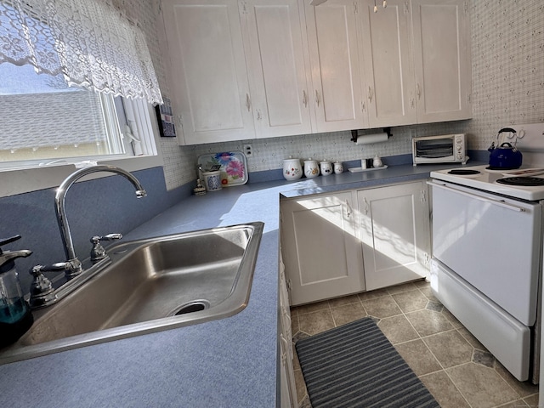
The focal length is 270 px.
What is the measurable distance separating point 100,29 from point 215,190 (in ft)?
4.38

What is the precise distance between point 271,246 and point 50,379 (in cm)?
60

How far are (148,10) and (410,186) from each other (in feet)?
6.86

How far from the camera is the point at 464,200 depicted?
1.49m

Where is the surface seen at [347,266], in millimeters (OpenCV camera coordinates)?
(549, 456, 1988)

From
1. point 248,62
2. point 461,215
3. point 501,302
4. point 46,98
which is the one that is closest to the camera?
point 46,98

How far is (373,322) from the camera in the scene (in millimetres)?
1792

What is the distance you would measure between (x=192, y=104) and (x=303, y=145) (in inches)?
38.7

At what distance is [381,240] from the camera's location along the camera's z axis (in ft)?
6.53

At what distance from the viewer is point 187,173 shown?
217 cm

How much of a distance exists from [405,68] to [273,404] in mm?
2423

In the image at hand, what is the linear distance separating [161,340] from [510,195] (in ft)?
4.81

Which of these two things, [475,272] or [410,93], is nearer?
[475,272]

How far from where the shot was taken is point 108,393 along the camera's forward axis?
0.40m

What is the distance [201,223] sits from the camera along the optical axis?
127cm

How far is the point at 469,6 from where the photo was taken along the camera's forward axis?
2.11 meters

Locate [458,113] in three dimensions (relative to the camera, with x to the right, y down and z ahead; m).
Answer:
(1.54, -0.75, 2.25)

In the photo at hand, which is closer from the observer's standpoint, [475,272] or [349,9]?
[475,272]

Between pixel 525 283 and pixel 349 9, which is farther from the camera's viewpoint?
pixel 349 9

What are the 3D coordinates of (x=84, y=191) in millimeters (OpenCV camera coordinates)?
(-684, -45, 994)

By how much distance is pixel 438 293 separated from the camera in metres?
1.83

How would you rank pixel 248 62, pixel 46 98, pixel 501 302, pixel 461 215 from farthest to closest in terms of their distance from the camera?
1. pixel 248 62
2. pixel 461 215
3. pixel 501 302
4. pixel 46 98

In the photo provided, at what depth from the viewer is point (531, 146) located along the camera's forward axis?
5.56ft
